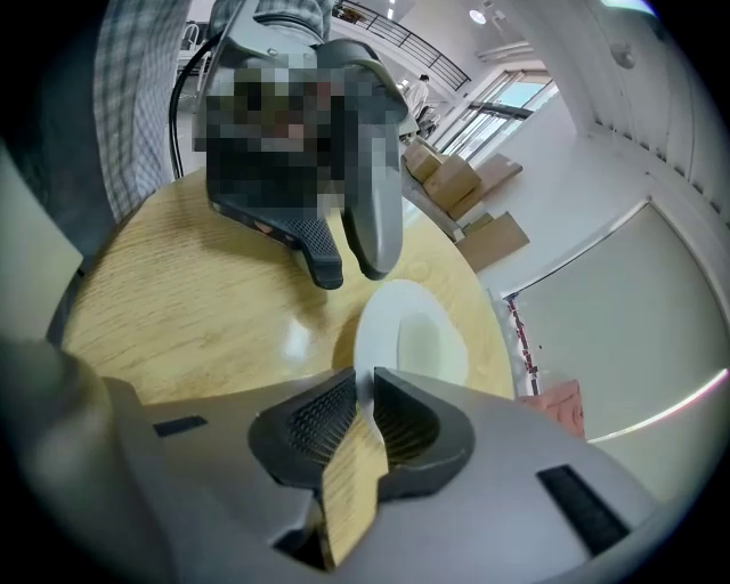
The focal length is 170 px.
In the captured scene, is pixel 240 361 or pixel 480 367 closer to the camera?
pixel 240 361

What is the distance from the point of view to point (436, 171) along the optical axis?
2.207 metres

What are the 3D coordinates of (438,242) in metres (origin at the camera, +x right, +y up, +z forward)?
(0.134, 0.085, 0.299)

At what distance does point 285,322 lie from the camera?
10.3 cm

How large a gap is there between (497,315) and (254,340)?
196.3 centimetres

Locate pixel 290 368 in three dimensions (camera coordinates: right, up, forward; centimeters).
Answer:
(-4.6, -4.9, 9.5)

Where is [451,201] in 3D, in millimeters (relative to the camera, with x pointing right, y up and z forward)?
(1284, 1315, 2298)

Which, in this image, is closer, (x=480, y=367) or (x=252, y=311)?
(x=252, y=311)

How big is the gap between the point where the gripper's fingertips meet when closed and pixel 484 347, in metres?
0.236

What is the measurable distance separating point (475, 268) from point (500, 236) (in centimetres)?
53.5

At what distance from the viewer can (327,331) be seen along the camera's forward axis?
11.6 centimetres

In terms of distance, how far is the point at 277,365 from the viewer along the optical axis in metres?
0.090

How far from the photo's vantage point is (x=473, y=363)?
20.0 cm

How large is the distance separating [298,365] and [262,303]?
0.147 feet

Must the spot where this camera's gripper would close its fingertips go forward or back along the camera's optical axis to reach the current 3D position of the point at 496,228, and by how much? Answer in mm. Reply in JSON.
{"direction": "forward", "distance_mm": 1793}

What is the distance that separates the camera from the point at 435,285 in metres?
0.226

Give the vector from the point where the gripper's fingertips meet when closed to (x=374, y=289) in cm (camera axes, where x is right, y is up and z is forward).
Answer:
(1.5, 5.2, 4.7)

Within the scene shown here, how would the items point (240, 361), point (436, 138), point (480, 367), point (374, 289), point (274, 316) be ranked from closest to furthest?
point (240, 361)
point (274, 316)
point (374, 289)
point (480, 367)
point (436, 138)

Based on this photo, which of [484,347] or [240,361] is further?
[484,347]

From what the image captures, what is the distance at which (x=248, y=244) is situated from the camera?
11.0cm

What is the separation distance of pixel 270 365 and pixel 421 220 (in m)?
0.314

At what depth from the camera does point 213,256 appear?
3.61 inches

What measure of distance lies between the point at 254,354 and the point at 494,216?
287.4 centimetres

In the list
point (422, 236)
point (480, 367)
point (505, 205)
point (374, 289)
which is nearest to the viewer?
point (374, 289)

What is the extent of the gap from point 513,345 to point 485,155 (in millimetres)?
3882

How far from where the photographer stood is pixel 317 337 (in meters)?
0.110

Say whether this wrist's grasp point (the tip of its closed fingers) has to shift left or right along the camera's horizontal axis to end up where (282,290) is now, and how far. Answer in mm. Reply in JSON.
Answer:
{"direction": "left", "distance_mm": 50}
